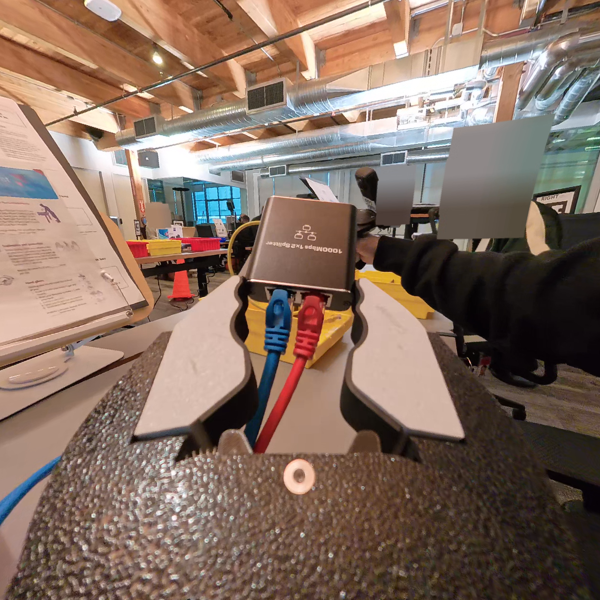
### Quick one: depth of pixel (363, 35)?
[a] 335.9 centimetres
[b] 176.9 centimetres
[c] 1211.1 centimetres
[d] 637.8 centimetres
a

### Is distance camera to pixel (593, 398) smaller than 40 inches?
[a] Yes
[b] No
b

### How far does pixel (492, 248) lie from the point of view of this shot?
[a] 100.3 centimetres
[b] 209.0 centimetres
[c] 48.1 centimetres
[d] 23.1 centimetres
a

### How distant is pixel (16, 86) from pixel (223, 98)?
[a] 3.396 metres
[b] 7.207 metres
a

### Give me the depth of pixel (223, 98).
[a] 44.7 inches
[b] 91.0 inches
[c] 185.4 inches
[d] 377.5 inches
c

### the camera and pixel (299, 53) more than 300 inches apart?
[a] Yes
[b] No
b

